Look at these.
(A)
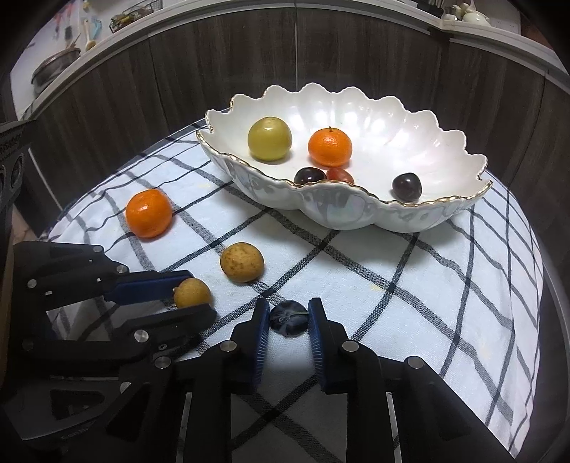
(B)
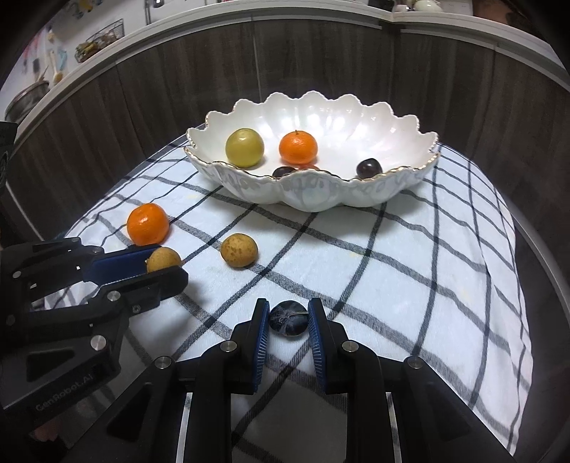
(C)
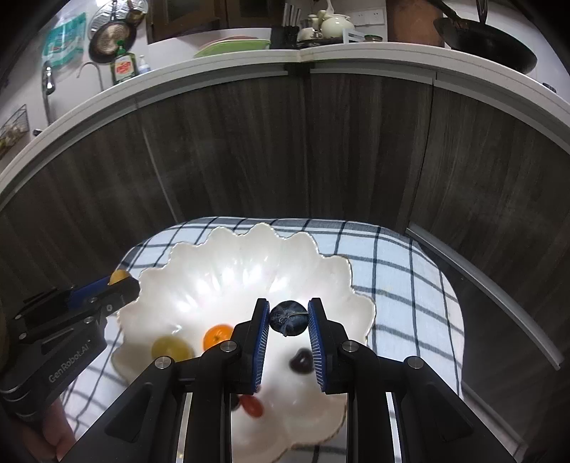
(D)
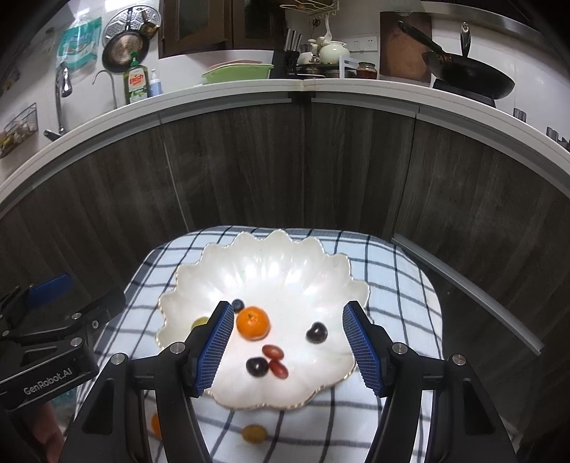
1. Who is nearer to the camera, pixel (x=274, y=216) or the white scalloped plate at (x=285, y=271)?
The white scalloped plate at (x=285, y=271)
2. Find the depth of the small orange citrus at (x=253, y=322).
272 mm
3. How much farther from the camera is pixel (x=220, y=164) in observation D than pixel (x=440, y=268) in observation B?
421 mm
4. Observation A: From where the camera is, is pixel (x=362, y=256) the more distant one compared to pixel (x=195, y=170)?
No
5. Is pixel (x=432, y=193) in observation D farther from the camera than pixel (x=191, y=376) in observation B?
Yes
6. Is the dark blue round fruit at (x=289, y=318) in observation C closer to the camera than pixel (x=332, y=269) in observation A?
Yes
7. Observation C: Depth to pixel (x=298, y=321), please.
110 mm
